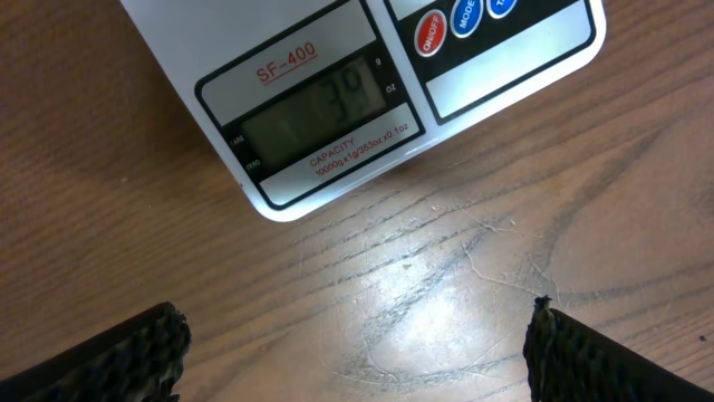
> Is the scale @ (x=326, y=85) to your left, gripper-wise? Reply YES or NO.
YES
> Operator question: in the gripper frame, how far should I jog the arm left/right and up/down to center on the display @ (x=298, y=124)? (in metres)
left 0.022 and up 0.038
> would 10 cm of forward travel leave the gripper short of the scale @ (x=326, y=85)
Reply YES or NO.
NO
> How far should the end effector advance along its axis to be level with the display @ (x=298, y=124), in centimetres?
6.4
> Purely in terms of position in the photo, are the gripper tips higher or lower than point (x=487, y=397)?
higher
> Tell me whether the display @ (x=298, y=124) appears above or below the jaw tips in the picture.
above
